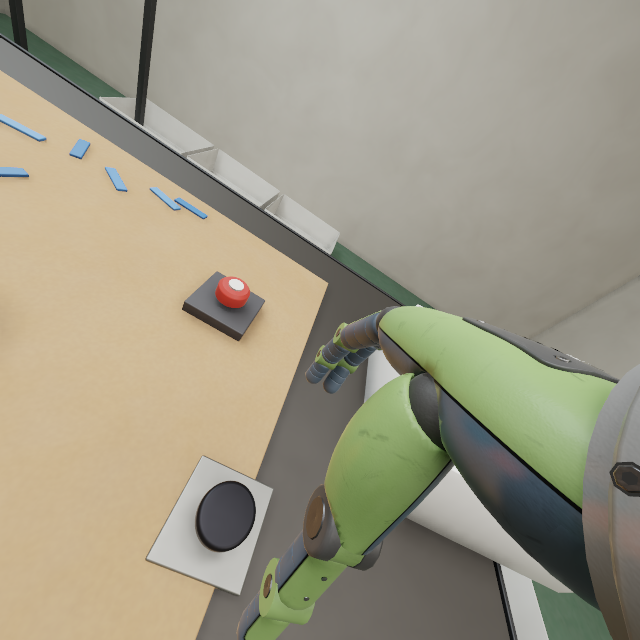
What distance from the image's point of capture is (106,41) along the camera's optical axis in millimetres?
2042

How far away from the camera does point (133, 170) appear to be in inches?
20.35

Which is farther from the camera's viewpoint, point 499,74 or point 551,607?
point 499,74

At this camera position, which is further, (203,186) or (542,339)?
(542,339)

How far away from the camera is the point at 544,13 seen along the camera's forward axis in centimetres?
154.3

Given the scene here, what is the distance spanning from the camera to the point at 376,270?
8.700ft

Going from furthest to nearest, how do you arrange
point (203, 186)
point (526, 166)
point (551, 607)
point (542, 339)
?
point (542, 339), point (526, 166), point (551, 607), point (203, 186)

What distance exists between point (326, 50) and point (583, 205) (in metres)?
2.14

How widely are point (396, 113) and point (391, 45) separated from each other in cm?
35.6

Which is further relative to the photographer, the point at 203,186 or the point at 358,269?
the point at 358,269

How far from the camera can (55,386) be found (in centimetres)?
25.8

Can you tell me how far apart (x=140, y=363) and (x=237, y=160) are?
2.54 meters

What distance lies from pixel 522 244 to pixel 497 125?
937 millimetres

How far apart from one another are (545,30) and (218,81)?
2108mm

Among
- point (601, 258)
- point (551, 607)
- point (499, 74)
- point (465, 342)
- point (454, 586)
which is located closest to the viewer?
point (465, 342)

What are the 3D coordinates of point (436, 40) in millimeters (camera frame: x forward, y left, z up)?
(1691, -717, 1721)

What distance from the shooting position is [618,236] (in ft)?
6.91

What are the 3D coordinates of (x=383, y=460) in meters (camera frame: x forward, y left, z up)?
(0.075, -0.017, -0.039)

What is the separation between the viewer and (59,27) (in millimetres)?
2050

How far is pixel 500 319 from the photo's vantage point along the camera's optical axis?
273.1 centimetres

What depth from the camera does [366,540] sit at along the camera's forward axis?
0.08m

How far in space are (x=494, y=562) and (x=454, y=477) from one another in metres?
0.26

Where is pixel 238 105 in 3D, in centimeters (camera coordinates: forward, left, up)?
(211.0, 62.6, 164.9)
